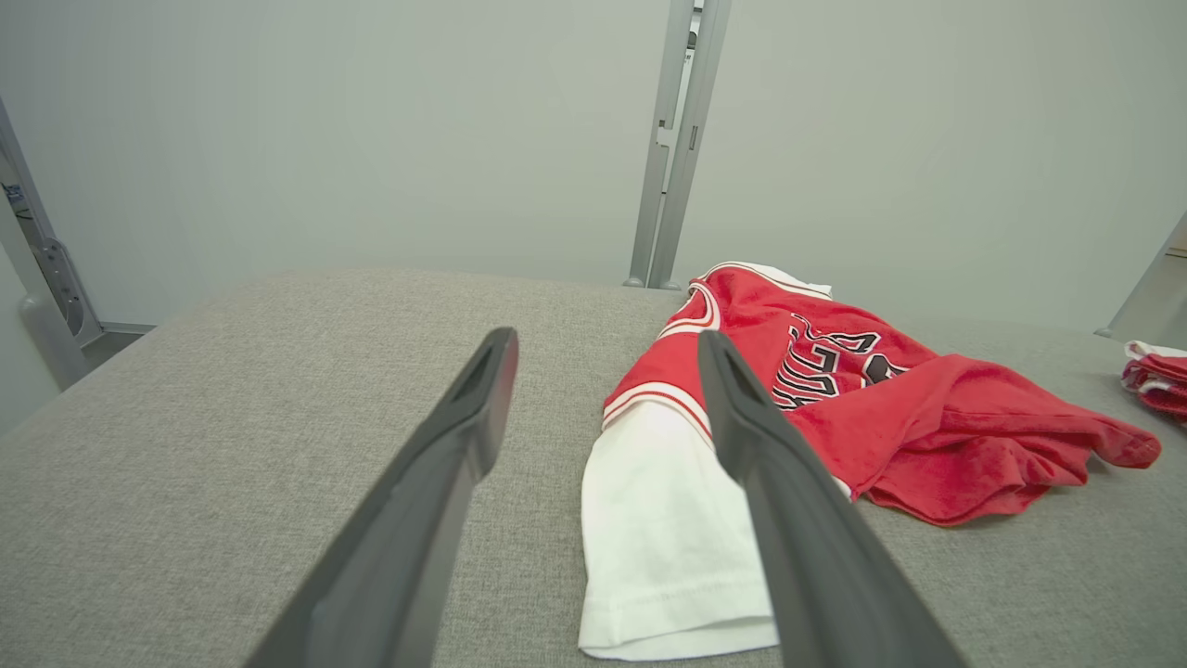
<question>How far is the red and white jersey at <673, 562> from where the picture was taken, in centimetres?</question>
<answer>Looks like 20.5 cm.</answer>
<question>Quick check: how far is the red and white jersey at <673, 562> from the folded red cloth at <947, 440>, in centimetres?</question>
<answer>Roughly 19.7 cm in a straight line.</answer>
